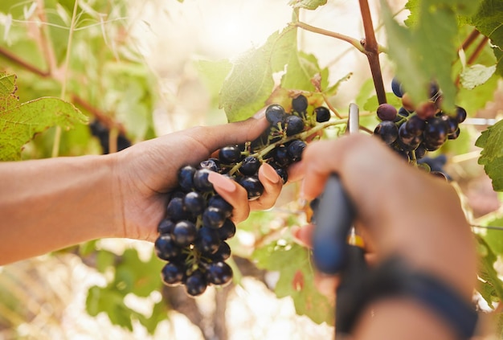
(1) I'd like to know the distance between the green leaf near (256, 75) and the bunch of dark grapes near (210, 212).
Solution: Approximately 11.3 cm.
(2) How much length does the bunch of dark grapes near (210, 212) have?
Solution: Approximately 15.8 cm.
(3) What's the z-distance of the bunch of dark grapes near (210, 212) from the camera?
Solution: Approximately 40.3 cm.
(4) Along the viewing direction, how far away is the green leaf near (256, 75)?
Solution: Approximately 45.3 cm.
